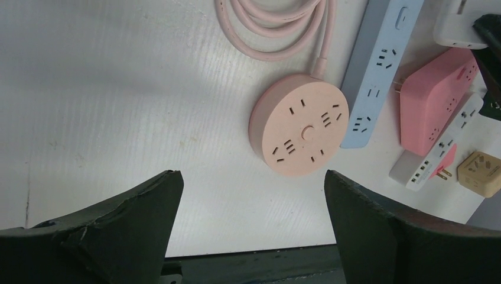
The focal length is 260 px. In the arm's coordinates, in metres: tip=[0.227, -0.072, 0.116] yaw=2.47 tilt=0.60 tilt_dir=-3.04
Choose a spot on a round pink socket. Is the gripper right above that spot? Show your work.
Round pink socket: at (298, 124)
Spot straight below the gripper: (201, 117)
Gap right in the picture ~ 0.084 m
Gap up in the picture ~ -0.010 m
Picture right, in the arm's axes = (cos(yaw), sin(yaw)) = (cos(2.47), sin(2.47)) = (-0.783, 0.622)
Picture up, in the arm's axes = (-sin(yaw), cos(yaw)) = (-0.622, -0.783)
Move = gap right * picture right + gap up * picture up = 0.084 * (-0.783, 0.622) + (-0.010) * (-0.622, -0.783) = (-0.060, 0.060) m
Target = tip + move = (0.227, -0.072) + (-0.060, 0.060) = (0.167, -0.012) m
Length of the move = sqrt((-0.060)**2 + 0.060**2) = 0.085 m
Lined up (within 0.02 m)? 0.085 >= 0.02, so no
